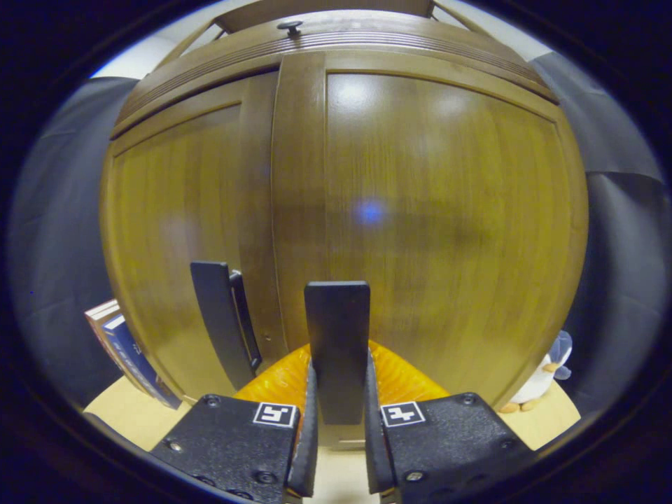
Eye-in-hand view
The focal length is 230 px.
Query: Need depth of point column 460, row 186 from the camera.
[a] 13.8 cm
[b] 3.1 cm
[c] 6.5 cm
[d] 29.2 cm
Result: [a] 13.8 cm
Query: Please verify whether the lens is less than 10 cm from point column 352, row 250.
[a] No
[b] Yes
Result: [a] No
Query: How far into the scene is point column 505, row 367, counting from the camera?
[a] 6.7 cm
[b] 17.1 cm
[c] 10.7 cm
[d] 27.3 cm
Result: [b] 17.1 cm
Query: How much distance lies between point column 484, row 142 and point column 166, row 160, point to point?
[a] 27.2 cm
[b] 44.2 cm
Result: [a] 27.2 cm
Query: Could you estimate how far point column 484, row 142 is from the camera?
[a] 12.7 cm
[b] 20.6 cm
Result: [a] 12.7 cm
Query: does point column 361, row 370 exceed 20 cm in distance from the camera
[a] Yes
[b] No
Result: [b] No
